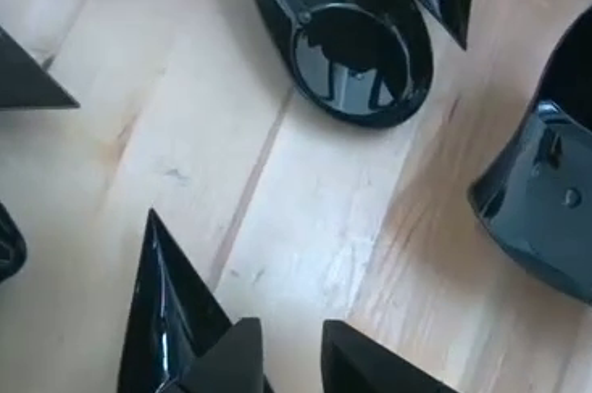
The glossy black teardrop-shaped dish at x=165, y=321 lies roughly 1.8 inches from the fingertips.
